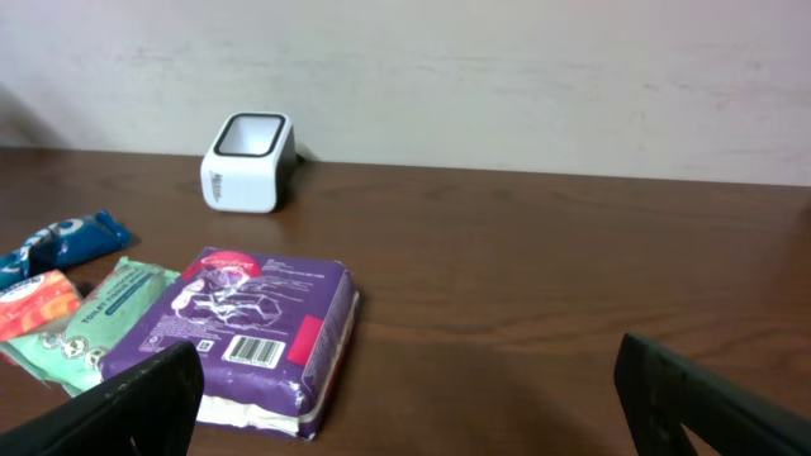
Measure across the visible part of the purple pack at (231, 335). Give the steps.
True size: about 12.7 cm
Edge pixels: (138, 322), (341, 352)
Size in pixels = sqrt((341 - 138)^2 + (352 - 322)^2) = 205 px
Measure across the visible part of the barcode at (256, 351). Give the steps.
True size: about 3.0 cm
Edge pixels: (229, 347), (280, 355)
Size in pixels = sqrt((280 - 229)^2 + (355 - 347)^2) = 52 px
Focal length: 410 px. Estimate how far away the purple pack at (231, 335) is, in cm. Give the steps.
Distance from the camera = focal length * true size / size in pixels = 410 * 12.7 / 205 = 25.4 cm
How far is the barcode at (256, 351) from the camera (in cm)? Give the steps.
Distance from the camera = focal length * true size / size in pixels = 410 * 3.0 / 52 = 23.7 cm
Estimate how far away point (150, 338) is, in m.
0.241
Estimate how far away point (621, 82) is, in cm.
50.8
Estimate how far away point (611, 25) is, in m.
0.478
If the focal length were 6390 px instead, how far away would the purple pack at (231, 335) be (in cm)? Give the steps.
Distance from the camera = focal length * true size / size in pixels = 6390 * 12.7 / 205 = 395.9 cm
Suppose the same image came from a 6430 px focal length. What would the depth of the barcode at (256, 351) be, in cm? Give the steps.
Distance from the camera = focal length * true size / size in pixels = 6430 * 3.0 / 52 = 371.0 cm
